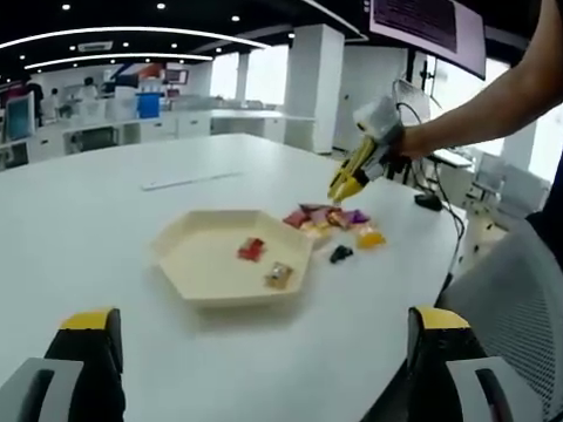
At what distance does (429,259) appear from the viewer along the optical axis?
39.0 cm

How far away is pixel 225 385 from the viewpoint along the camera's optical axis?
170mm

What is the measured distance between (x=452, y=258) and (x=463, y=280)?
0.348 ft

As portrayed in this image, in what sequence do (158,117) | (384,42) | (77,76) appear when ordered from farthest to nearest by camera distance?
(77,76) > (384,42) > (158,117)

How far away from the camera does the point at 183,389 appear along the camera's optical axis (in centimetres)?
15.6

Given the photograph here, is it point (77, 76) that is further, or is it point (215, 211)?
point (77, 76)

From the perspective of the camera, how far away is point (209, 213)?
39.0 centimetres

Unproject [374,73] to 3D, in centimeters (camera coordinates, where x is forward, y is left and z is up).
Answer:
(420.6, -193.8, 274.9)

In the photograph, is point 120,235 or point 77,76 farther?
point 77,76

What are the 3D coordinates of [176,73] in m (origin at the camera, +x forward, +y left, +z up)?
(4.427, 2.228, 2.996)

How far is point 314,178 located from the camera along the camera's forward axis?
73.4cm

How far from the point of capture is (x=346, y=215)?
49.5cm

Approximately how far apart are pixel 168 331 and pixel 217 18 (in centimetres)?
548.5

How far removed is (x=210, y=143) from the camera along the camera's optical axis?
1057 millimetres

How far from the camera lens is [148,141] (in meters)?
2.124

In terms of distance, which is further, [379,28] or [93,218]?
[379,28]

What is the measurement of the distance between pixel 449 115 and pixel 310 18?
15.655ft

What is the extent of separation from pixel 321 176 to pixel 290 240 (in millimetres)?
435

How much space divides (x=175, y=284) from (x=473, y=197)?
448.0 centimetres

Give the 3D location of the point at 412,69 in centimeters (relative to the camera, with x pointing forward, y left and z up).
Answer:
(82.1, -56.9, 58.9)

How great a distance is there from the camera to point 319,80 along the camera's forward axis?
3907 millimetres

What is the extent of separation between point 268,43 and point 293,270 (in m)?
5.924

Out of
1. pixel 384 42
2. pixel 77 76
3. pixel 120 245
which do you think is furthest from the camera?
pixel 77 76
